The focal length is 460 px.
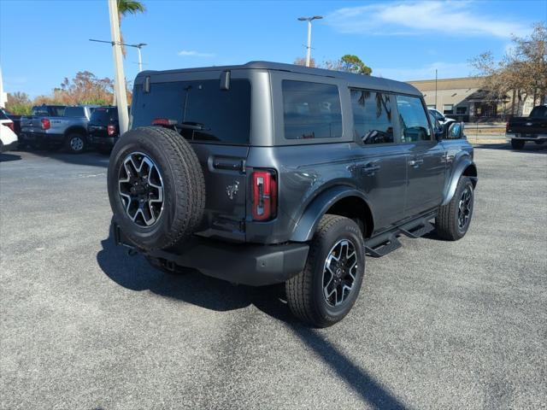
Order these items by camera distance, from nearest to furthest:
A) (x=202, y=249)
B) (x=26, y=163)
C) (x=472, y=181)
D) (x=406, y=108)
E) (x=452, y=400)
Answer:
(x=452, y=400) < (x=202, y=249) < (x=406, y=108) < (x=472, y=181) < (x=26, y=163)

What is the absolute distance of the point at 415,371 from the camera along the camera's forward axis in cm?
291

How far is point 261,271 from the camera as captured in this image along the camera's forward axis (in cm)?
300

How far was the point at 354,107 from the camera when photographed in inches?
154

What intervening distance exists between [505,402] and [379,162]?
208 centimetres

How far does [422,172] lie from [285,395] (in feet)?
9.72

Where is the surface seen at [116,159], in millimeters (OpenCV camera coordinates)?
(-1138, -332, 3311)

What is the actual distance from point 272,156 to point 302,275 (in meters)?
0.90

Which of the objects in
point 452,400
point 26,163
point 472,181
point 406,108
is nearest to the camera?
point 452,400

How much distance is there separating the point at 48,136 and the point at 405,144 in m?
15.5

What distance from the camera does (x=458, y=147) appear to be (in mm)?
5664

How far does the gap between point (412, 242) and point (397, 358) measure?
2954mm

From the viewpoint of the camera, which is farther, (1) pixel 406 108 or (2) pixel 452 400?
(1) pixel 406 108

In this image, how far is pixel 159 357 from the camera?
3.10 metres

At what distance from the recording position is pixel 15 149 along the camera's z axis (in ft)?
49.3

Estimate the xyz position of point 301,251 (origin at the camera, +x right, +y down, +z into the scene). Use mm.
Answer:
(192, 322, 3150)

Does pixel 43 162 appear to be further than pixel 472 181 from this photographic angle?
Yes

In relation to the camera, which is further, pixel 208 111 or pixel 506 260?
pixel 506 260

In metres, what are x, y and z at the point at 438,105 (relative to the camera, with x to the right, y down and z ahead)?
(22.47, -13.60, 62.28)

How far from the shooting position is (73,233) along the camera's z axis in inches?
239

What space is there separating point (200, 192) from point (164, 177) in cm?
26

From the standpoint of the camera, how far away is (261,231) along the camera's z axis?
302 centimetres

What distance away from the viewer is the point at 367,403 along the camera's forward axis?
261cm
